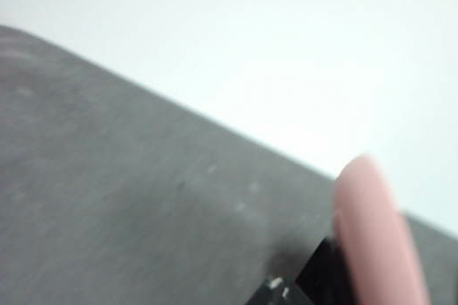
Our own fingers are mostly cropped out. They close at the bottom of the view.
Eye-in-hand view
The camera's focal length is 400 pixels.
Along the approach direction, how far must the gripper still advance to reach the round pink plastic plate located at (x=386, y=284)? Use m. 0.090
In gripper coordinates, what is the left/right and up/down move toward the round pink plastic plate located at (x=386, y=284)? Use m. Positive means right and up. (+0.060, -0.055)
